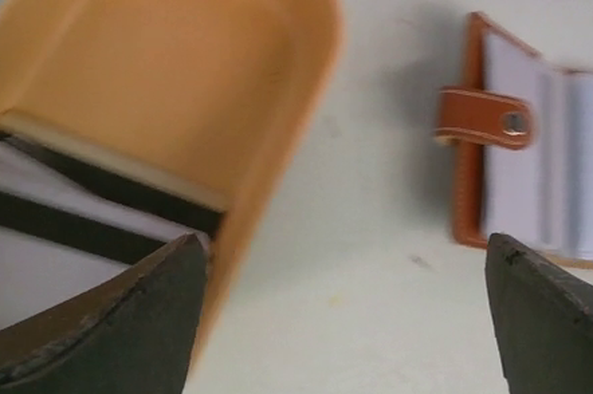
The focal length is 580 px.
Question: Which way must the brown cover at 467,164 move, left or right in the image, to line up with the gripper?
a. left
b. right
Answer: a. left

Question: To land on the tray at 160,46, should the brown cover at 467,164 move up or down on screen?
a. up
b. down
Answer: a. up

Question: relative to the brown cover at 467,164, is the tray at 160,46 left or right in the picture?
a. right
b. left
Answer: b. left

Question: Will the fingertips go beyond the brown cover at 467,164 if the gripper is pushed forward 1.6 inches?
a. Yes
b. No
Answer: b. No

